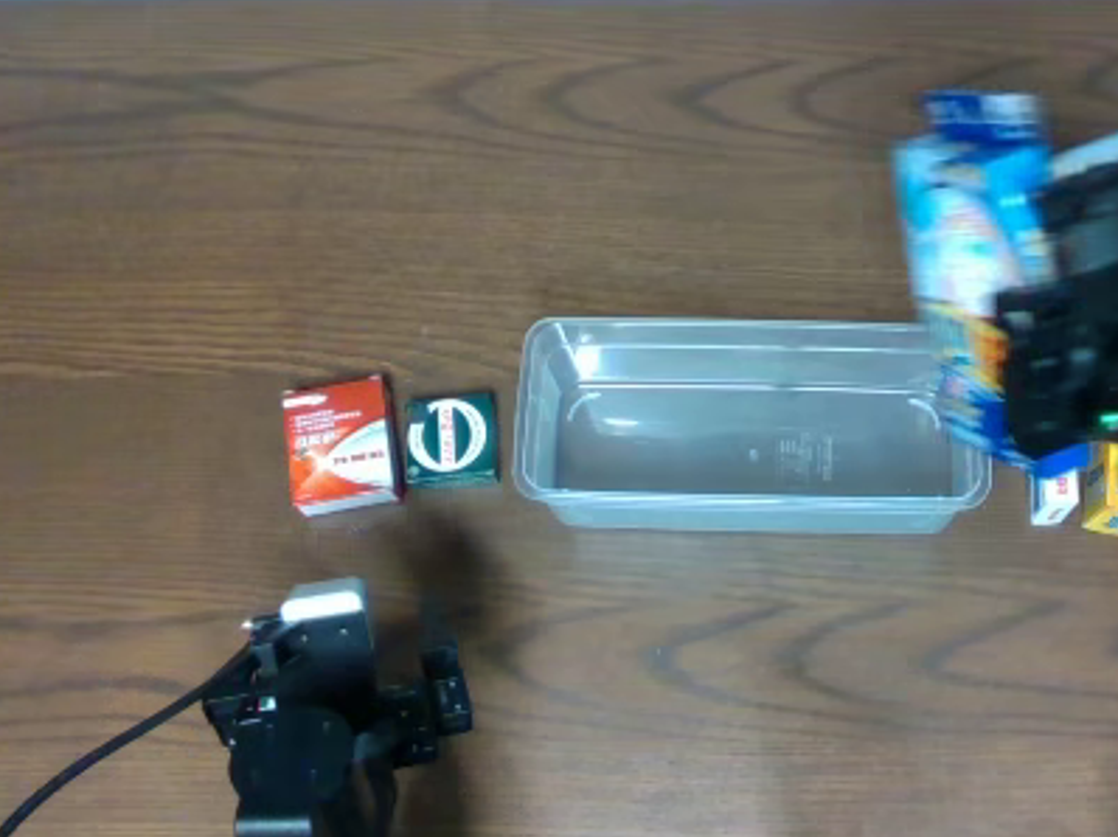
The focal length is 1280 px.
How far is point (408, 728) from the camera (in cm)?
73.0
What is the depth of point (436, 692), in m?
0.74
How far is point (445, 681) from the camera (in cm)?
74.6
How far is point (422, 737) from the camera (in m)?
0.74
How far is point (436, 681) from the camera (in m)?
0.75
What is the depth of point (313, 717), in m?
0.62
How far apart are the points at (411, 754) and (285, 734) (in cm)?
14.4
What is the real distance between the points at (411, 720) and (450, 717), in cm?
3.9
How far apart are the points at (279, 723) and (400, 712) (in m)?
0.11
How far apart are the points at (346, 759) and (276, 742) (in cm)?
3.7
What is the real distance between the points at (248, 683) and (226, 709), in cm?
2.5
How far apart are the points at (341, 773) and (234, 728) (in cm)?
17.4
